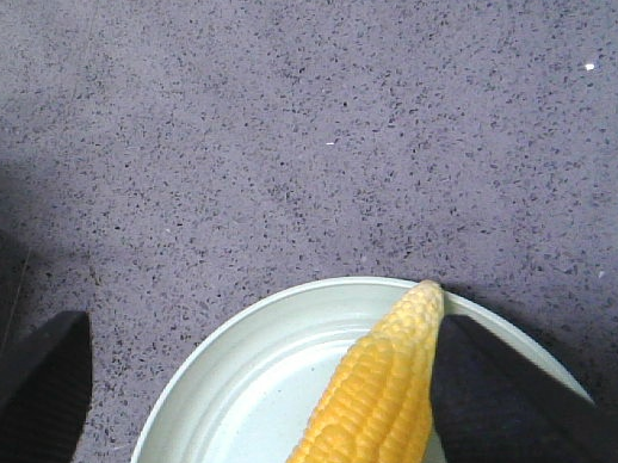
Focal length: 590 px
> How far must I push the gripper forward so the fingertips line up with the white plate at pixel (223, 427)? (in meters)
0.114 m
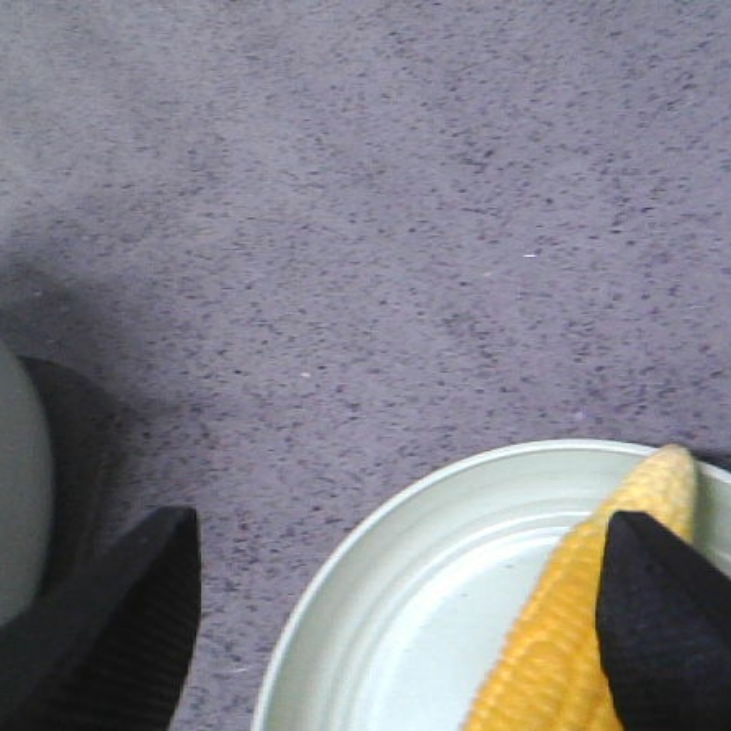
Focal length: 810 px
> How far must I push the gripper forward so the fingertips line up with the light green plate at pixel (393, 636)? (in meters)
0.117 m
